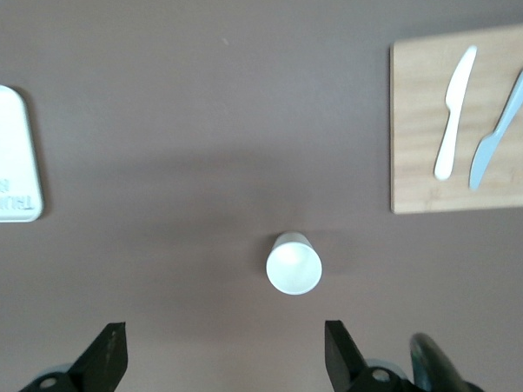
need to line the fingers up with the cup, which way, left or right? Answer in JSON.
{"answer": "right"}

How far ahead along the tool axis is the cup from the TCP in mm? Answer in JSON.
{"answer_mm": 318}

